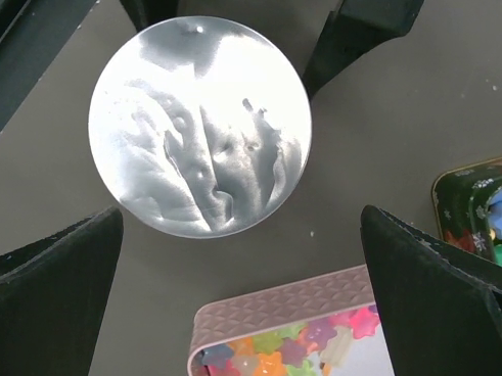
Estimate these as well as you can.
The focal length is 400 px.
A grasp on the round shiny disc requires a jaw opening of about 0.084 metres.
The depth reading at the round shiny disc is 0.149 metres.
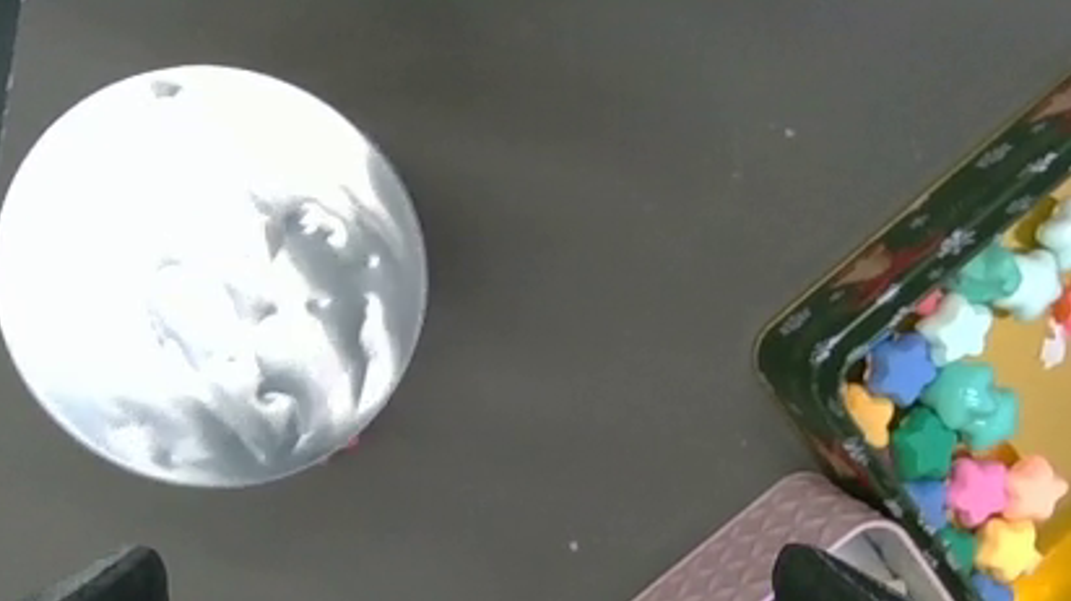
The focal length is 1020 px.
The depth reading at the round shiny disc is 0.197 metres.
